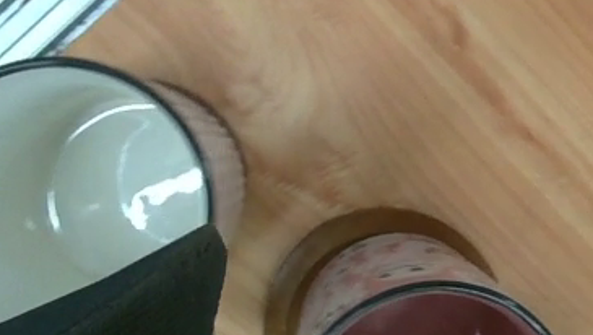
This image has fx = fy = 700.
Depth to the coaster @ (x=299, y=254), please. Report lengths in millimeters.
319 mm
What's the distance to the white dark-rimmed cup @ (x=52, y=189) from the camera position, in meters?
0.317 m
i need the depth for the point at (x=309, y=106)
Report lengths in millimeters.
318 mm
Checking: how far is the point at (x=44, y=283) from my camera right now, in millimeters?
287 mm
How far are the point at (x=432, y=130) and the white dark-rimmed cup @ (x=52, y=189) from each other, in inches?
6.5 in
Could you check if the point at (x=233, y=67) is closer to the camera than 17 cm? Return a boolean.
false
